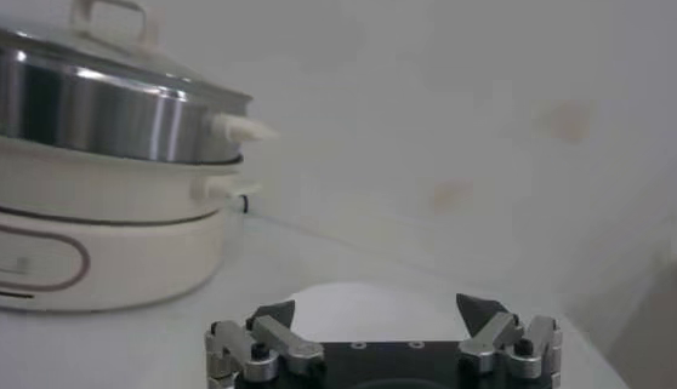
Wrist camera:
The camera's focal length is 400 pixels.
Input: Give a pixel on the steamer, and its distance along the optical axis in cm. Format: JSON
Output: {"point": [91, 177], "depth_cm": 33}
Input: Locate the plate and estimate the distance from the camera (cm). Format: JSON
Output: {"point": [370, 301], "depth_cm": 49}
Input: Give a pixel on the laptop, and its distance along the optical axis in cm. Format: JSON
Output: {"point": null, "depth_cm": null}
